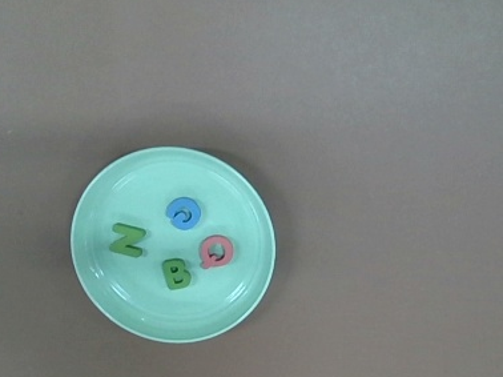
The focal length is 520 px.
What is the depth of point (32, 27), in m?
0.463
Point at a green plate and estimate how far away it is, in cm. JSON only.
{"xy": [170, 284], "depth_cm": 52.7}
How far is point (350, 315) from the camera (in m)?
0.547
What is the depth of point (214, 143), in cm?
49.3
